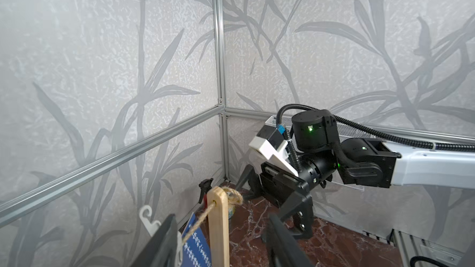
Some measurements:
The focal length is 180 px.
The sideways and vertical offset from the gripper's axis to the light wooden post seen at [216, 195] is 0.3 inches to the left and 4.2 inches down.
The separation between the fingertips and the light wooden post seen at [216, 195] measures 6.0 inches.
